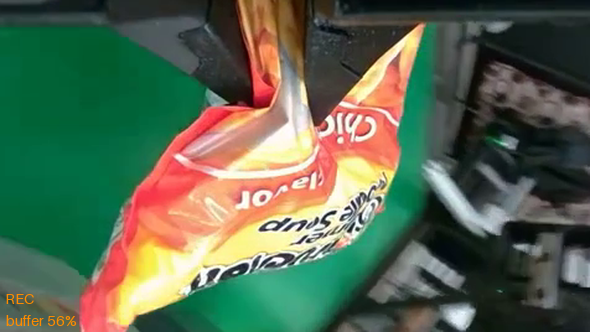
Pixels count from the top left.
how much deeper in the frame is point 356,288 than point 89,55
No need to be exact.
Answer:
18 inches.
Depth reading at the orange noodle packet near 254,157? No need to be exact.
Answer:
3 inches.
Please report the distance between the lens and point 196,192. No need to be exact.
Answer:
3 inches.
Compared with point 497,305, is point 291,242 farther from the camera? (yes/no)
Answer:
No.
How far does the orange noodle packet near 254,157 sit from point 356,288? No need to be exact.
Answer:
24 inches.
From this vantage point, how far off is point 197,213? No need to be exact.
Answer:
3 inches.
